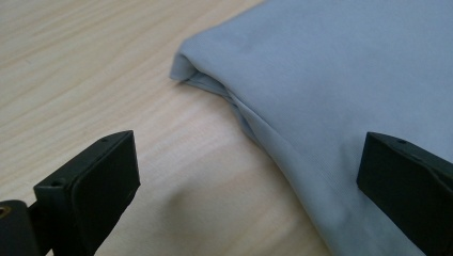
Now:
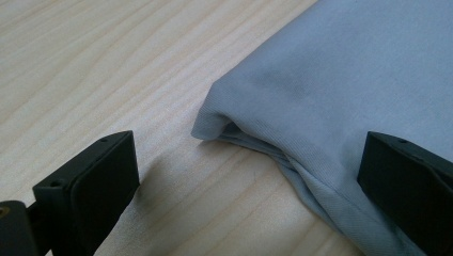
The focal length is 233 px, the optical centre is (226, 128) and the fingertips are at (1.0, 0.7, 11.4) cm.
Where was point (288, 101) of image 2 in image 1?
[406, 4]
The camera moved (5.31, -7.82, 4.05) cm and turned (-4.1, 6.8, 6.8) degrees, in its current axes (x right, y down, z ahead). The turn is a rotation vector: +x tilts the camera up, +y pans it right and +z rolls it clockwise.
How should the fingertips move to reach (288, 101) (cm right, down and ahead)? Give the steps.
In image 1: (406, 4)
Lens distortion: small
With the camera's turn undone = (406, 4) rotated by (4.1, -6.8, -6.8) degrees = (356, -26)
Parallax in y = -26 − 101 = -127 px
Pixels from centre = -26 − 128 = -154 px
Depth = (focal length × move down − pixels from centre × move ahead) / parallax = (233 × (-7.82) − (-154) × 4.05) / (-127) = (-1822.06 − (-623.7)) / (-127) = -1198.36 / (-127) = 9.4 cm
Right of the camera = (x − centre x) × depth / focal length = (288 − 226) × 9.4 / 233 = 2.5 cm
Down from the camera = (y − centre y) × depth / focal length = (101 − 128) × 9.4 / 233 = -1.1 cm
From the fingertips = (right, down, depth) − fingertips = (2.5, -1.1, 9.4) − (1.0, 0.7, 11.4) = (1.5, -1.8, -2.0) cm
Between the fingers? no
